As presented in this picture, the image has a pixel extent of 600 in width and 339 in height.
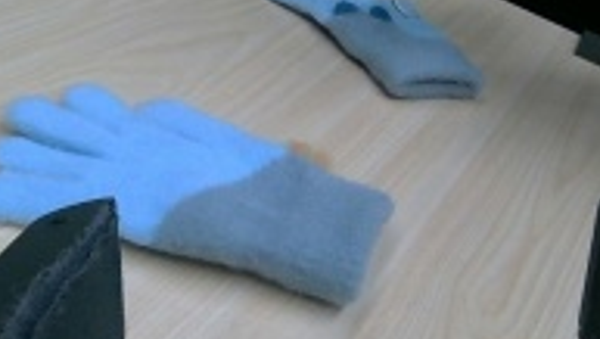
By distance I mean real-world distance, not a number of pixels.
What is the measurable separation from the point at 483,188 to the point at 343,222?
0.306ft

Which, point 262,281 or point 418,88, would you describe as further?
point 418,88

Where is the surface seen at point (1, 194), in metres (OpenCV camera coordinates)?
(-0.093, 0.008, 0.209)

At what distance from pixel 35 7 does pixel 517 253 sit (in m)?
0.238

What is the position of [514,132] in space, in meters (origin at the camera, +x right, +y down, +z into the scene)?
(0.106, -0.018, 0.334)

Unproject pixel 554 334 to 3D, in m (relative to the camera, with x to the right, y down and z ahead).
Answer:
(0.087, 0.057, 0.229)

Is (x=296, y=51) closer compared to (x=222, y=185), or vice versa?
(x=222, y=185)

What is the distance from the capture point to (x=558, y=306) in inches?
9.48

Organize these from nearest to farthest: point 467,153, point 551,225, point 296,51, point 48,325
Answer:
1. point 48,325
2. point 551,225
3. point 467,153
4. point 296,51

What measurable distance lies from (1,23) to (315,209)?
0.171 metres

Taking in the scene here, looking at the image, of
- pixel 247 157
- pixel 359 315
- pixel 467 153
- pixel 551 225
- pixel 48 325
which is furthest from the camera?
pixel 467 153

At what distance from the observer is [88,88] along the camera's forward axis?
0.845 ft

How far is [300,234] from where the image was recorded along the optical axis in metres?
0.212

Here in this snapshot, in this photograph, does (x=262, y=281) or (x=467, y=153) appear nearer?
(x=262, y=281)

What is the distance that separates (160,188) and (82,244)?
13.9cm

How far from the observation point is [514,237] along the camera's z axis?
266mm

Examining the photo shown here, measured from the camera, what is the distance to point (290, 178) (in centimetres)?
23.9

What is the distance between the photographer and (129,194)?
0.217 m

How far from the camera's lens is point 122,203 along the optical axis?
213mm

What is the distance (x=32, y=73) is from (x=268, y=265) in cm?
13.7

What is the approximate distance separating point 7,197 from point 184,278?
60 millimetres

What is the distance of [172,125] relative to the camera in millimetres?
256

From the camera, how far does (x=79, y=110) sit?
0.248 metres
